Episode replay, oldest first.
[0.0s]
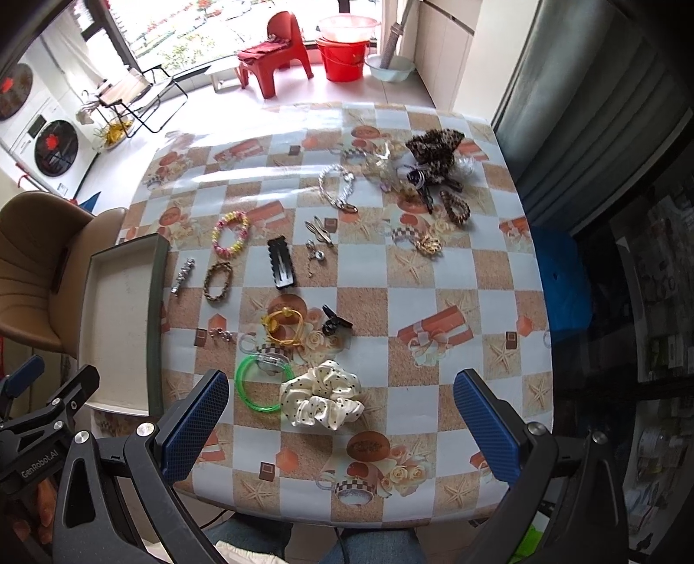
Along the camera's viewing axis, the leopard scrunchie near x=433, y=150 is 369 mm out.
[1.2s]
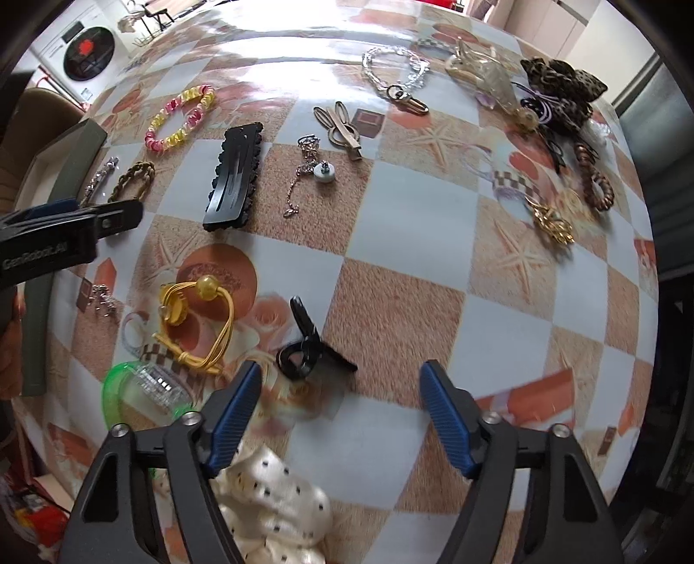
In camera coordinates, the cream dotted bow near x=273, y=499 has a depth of 82 mm.
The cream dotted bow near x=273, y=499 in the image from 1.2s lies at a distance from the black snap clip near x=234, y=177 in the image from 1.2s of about 166 mm.
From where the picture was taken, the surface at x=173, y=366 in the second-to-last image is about 329 mm away.
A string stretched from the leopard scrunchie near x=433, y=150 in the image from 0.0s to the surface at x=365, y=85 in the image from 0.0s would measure 1471 mm.
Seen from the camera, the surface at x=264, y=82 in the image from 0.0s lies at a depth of 1201 mm.
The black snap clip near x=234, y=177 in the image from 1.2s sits 138 mm from the camera.
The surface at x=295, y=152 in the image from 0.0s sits 424 mm from the camera.
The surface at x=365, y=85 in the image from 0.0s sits 1320 mm from the camera.
